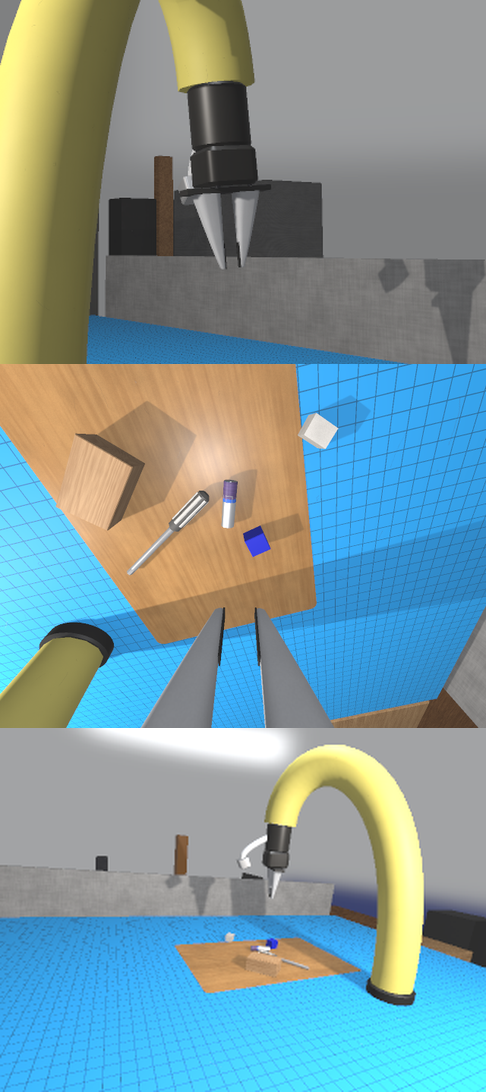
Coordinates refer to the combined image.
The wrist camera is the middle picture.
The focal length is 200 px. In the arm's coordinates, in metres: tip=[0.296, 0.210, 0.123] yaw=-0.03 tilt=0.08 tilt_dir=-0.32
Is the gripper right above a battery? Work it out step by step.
Battery: pixel (228, 503)
Spot straight below the gripper: (231, 518)
Offset right in the picture ≈ -0.003 m
Offset up in the picture ≈ 0.017 m
Picture right, in the arm's axes = (cos(yaw), sin(yaw)) = (cos(-0.03), sin(-0.03)) = (1.000, -0.030)
Picture up, in the arm's axes = (-sin(yaw), cos(yaw)) = (0.030, 1.000)
Move = offset right × picture right + offset up × picture up = -0.003 × (1.000, -0.030) + 0.017 × (0.030, 1.000) = (-0.002, 0.017) m
Goal = tip + move = (0.296, 0.210) + (-0.002, 0.017) = (0.294, 0.227) m
Distance to move = √((-0.002)² + 0.017²) = 0.017 m
Lined up (within 0.02 m)? 0.017 < 0.02, so yes
